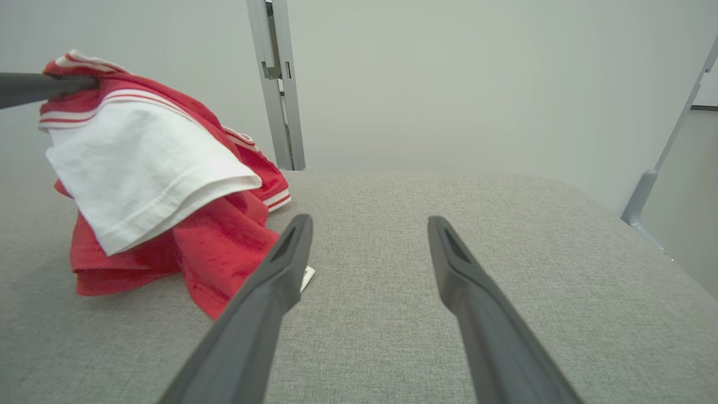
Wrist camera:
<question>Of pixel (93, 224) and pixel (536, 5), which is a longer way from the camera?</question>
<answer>pixel (536, 5)</answer>
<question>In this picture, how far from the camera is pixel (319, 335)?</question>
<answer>21.7 centimeters</answer>
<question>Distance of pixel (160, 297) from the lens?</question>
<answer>24.3 centimeters</answer>
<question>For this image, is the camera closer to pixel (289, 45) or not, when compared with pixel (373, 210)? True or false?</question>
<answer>false</answer>
